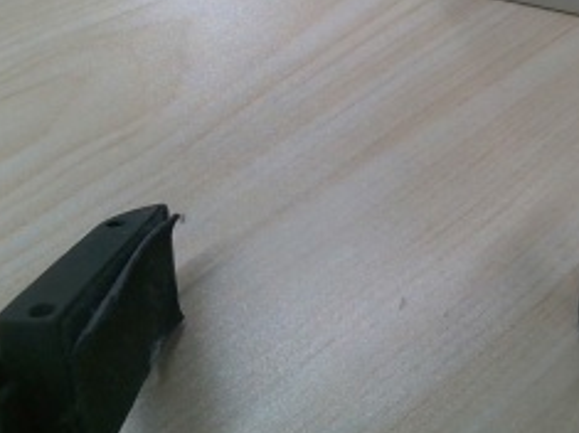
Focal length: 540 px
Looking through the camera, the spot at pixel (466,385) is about 3.8 inches away.
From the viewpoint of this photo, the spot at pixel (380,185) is 4.6 inches away.
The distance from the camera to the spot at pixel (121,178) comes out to 4.8 inches.
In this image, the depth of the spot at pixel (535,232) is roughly 4.3 inches.
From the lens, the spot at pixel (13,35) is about 5.7 inches away.
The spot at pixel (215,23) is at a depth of 5.6 inches.
